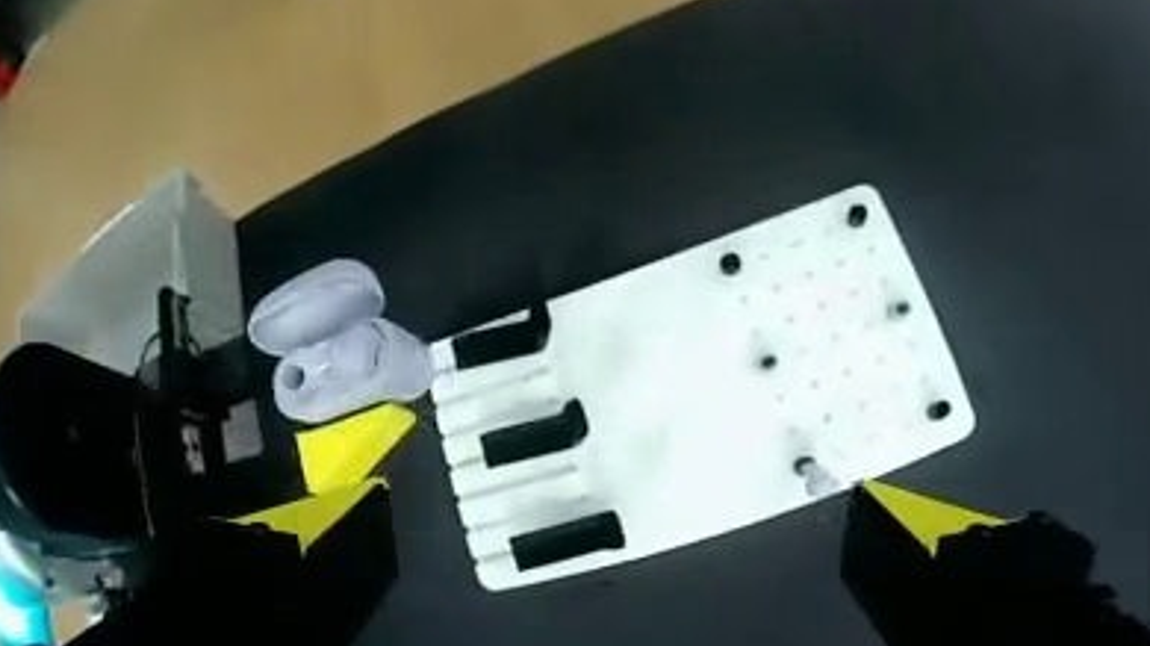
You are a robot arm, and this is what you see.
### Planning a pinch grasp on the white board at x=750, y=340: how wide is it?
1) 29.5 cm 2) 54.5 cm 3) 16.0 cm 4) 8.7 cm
3)

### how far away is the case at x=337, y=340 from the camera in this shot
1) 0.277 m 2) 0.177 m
2)

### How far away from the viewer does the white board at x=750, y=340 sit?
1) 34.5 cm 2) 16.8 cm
1)

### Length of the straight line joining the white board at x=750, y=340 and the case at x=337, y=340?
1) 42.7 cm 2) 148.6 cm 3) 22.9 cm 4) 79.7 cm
3)

